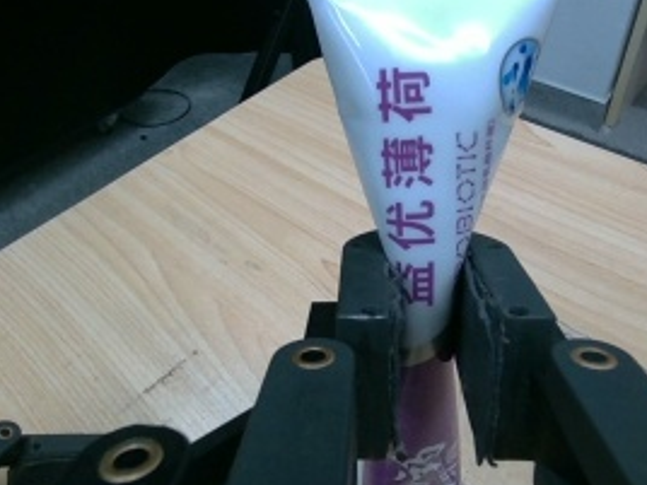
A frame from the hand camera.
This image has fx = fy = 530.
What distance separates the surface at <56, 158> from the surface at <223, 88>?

20.4 in.

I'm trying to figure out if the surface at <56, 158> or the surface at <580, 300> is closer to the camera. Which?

The surface at <580, 300>.

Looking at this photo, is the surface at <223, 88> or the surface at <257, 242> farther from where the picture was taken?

The surface at <223, 88>.

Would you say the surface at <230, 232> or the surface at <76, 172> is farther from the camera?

The surface at <76, 172>.

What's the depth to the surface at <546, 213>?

11.6 in.

